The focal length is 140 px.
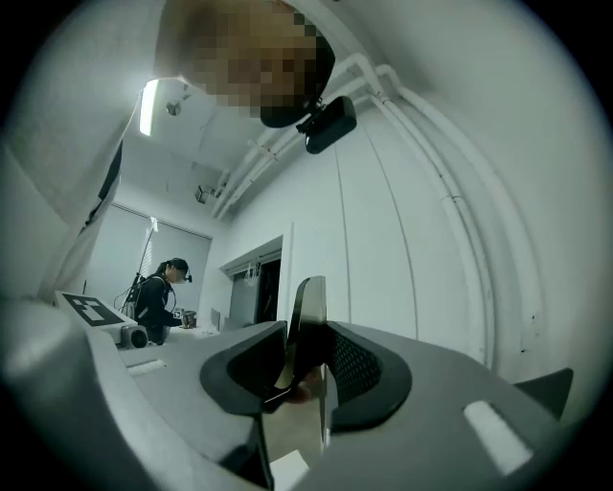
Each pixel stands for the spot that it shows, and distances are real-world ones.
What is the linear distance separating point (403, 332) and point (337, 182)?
939 millimetres

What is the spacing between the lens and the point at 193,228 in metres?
2.449

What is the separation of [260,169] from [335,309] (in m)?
1.878

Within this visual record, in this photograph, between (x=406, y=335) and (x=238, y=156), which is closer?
(x=406, y=335)

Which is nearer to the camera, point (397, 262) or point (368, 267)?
point (397, 262)

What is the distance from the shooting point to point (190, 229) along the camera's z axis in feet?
7.848

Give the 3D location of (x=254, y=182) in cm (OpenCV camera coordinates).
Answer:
(-101.1, -120.3, 254.4)

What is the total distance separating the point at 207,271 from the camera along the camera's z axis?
2.435 m

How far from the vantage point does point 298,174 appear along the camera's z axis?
1.403 m

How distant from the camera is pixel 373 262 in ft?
2.084

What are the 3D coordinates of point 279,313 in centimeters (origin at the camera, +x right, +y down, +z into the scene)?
(-19.8, 47.5, 95.7)

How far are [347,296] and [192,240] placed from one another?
301.6 cm

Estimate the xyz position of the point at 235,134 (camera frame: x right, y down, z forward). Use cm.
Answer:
(-109.4, -168.4, 174.4)

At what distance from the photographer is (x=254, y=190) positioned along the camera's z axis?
2381mm

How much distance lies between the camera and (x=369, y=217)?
711mm

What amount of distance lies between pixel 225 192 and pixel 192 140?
1.115 m

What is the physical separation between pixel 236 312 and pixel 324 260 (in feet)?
6.696

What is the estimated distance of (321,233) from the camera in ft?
3.039

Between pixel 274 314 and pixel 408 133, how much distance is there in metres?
1.933

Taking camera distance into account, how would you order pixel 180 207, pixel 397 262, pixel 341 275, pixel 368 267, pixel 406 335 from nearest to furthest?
pixel 406 335 < pixel 397 262 < pixel 368 267 < pixel 341 275 < pixel 180 207

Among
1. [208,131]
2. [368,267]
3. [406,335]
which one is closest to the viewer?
[406,335]

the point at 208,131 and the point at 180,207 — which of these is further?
the point at 180,207

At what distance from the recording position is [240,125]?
160.9 cm
